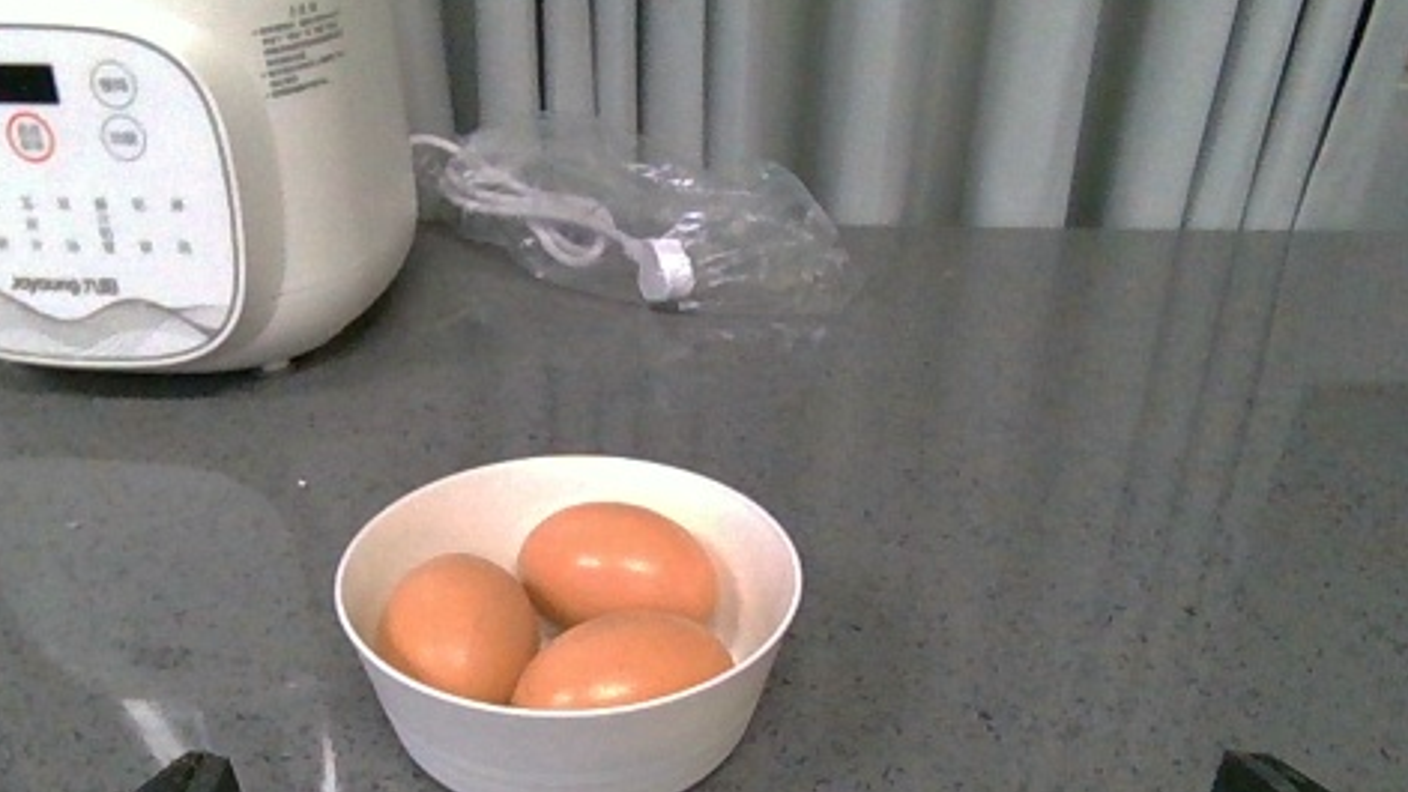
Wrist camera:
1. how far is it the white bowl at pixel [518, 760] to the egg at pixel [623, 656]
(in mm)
That's roughly 34 mm.
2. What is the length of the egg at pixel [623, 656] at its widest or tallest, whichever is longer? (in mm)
around 50 mm
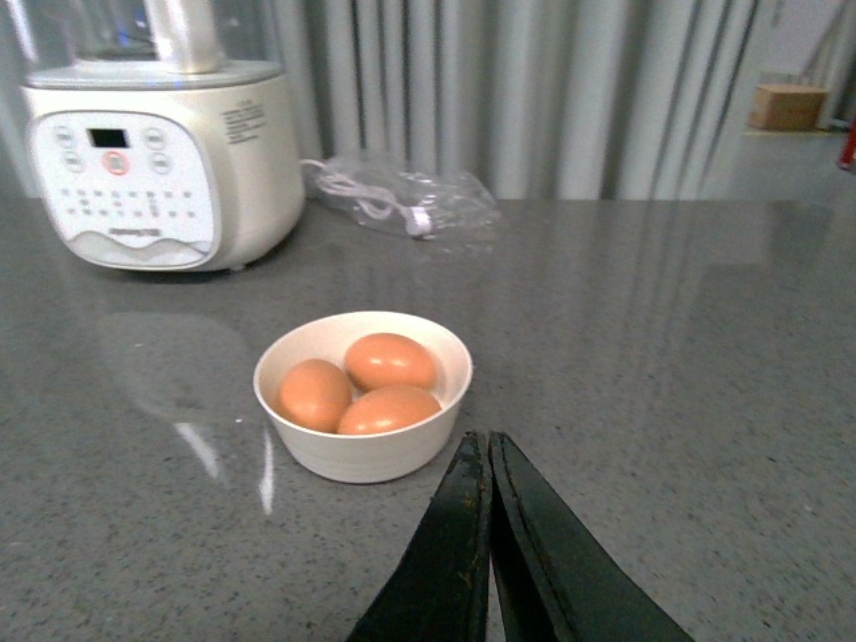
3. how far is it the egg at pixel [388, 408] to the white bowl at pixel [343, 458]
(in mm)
That's roughly 33 mm.
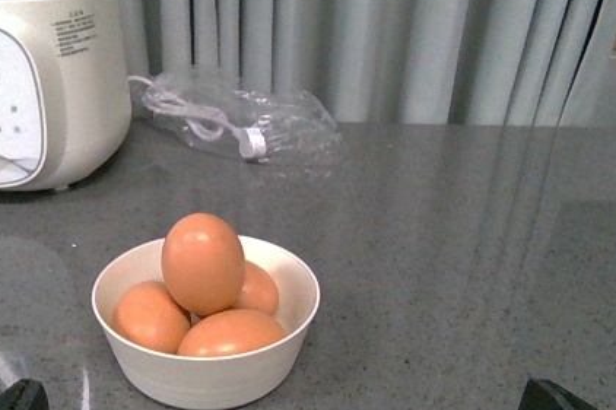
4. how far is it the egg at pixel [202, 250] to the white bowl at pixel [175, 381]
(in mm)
That's roughly 64 mm.
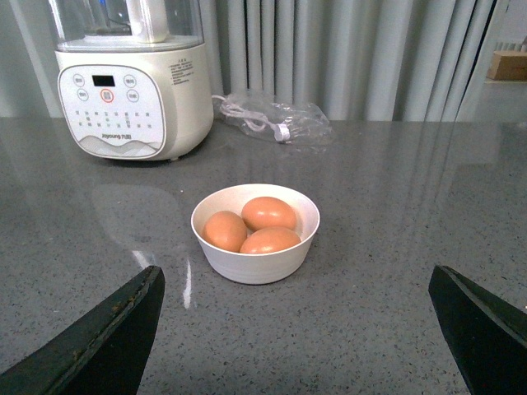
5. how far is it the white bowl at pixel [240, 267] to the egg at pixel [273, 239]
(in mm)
That's roughly 37 mm.
